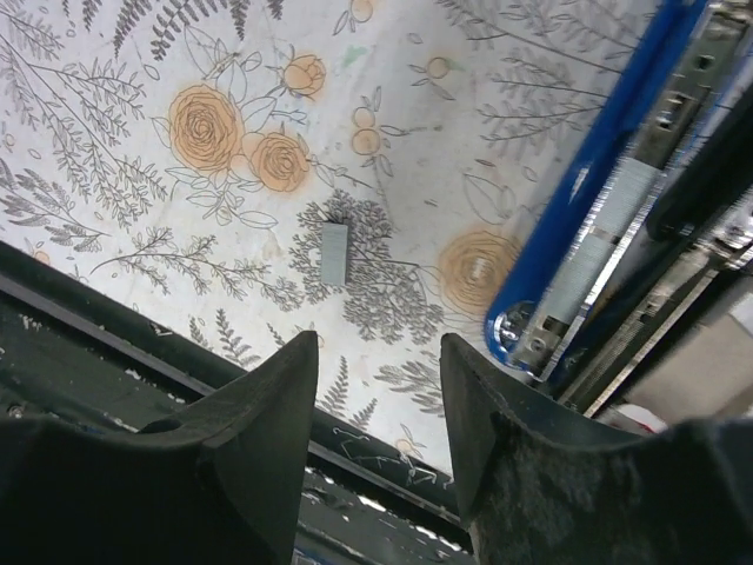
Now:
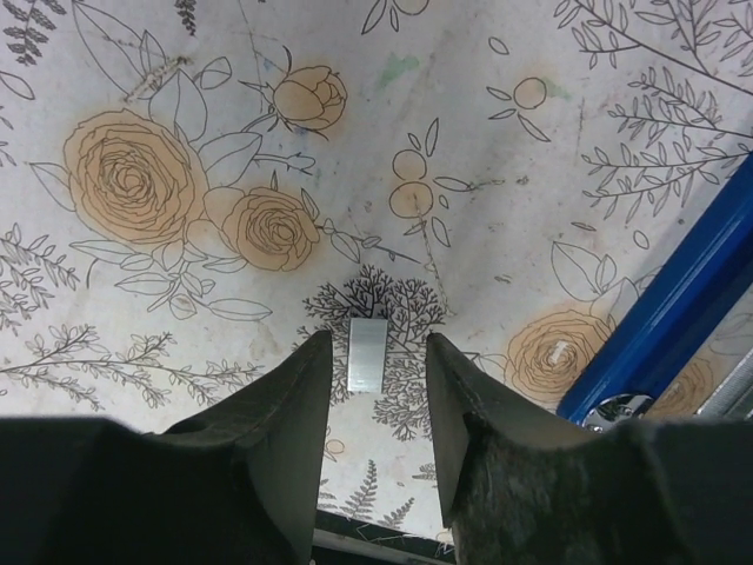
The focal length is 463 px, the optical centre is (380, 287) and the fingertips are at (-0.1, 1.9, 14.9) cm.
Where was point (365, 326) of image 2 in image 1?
[336, 235]
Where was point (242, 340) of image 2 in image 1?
[258, 244]
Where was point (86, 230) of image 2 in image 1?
[175, 160]
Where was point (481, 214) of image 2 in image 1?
[412, 153]
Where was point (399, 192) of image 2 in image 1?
[357, 136]
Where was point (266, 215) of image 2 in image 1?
[276, 152]
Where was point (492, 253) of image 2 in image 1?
[422, 182]
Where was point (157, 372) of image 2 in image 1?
[204, 266]
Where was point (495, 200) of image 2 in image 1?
[421, 142]
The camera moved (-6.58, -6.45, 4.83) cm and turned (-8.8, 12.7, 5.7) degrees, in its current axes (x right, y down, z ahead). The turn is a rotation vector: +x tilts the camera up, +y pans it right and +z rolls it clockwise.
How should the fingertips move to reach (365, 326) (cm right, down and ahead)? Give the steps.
Match in image 1: (336, 235)
Lens distortion: small
Without the rotation = (336, 235) rotated by (8.8, -12.7, -5.7) degrees = (216, 167)
Disparity in y = 167 - 326 = -159 px
Pixels from centre = 167 - 287 = -120 px
Depth = (focal length × move down - pixels from centre × move ahead) / disparity = (463 × (-6.45) - (-120) × 4.83) / (-159) = (-2986.35 - (-579.6)) / (-159) = -2406.75 / (-159) = 15.1 cm
Right of the camera = (x - centre x) × depth / focal length = (365 - 380) × 15.1 / 463 = -0.5 cm
Down from the camera = (y - centre y) × depth / focal length = (326 - 287) × 15.1 / 463 = 1.3 cm
From the fingertips = (right, down, depth) - fingertips = (-0.5, 1.3, 15.1) - (-0.1, 1.9, 14.9) = (-0.4, -0.6, 0.2) cm
If I closed now, would that point be between the fingertips? maybe
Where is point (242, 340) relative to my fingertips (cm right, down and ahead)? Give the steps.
Match in image 1: (258, 244)
Lens distortion: small
Without the rotation = (258, 244) rotated by (8.8, -12.7, -5.7) degrees = (126, 183)
Disparity in y = 183 - 340 = -157 px
Pixels from centre = 183 - 287 = -104 px
Depth = (focal length × move down - pixels from centre × move ahead) / disparity = (463 × (-6.45) - (-104) × 4.83) / (-157) = (-2986.35 - (-502.32)) / (-157) = -2484.03 / (-157) = 15.8 cm
Right of the camera = (x - centre x) × depth / focal length = (242 - 380) × 15.8 / 463 = -4.7 cm
Down from the camera = (y - centre y) × depth / focal length = (340 - 287) × 15.8 / 463 = 1.8 cm
From the fingertips = (right, down, depth) - fingertips = (-4.7, 1.8, 15.8) - (-0.1, 1.9, 14.9) = (-4.6, -0.1, 0.9) cm
If I closed now, would that point be between the fingertips? maybe
